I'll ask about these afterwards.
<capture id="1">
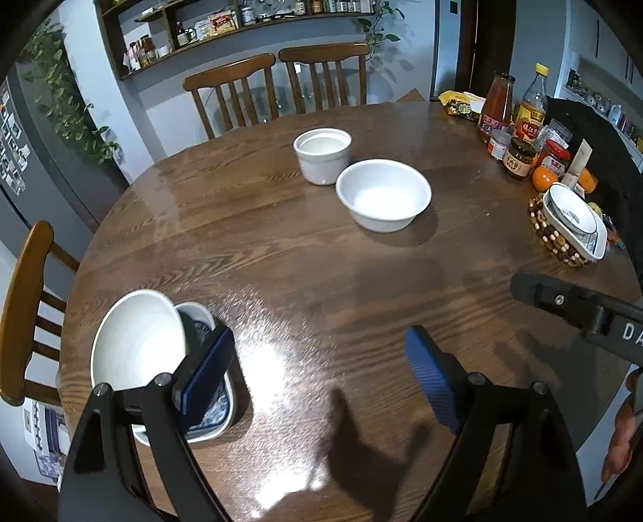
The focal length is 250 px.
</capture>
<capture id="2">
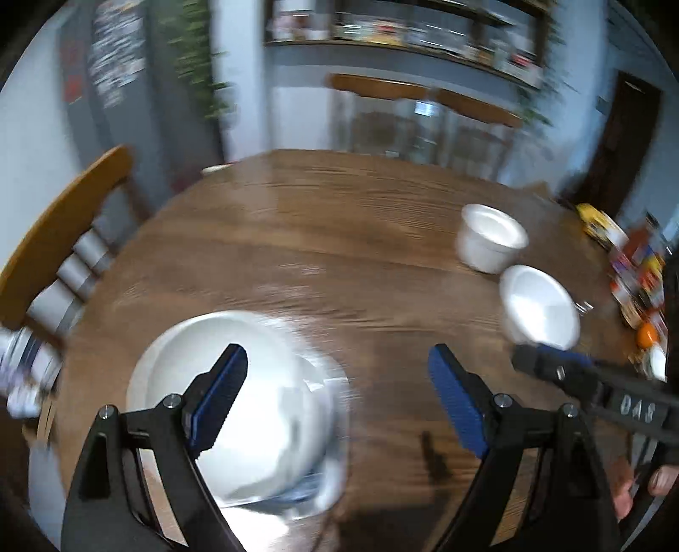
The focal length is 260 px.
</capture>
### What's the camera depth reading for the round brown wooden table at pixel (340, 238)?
Looks like 35.2 centimeters.

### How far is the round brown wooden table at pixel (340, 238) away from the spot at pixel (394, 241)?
My estimate is 7.6 centimeters.

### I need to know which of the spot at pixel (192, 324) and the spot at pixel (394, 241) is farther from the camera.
The spot at pixel (394, 241) sits farther back.

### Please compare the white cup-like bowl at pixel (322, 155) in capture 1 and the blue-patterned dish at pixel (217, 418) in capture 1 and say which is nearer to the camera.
Pretty sure it's the blue-patterned dish.

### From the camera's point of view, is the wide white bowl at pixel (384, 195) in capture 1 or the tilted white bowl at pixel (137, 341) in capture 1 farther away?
The wide white bowl is more distant.

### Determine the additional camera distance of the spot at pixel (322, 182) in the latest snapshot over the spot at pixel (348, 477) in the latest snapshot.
By about 28.1 centimeters.

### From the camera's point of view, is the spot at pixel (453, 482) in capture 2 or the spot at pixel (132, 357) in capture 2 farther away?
The spot at pixel (132, 357) in capture 2, by depth.

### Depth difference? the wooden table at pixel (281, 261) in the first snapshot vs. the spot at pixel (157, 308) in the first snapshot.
Estimated 8.2 centimeters.

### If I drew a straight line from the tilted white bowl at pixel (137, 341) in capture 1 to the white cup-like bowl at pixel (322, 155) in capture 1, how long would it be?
roughly 32.7 centimeters

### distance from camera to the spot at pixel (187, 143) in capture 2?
It's 92.0 centimeters away.

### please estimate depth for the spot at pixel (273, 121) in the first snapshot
About 52.4 centimeters from the camera.

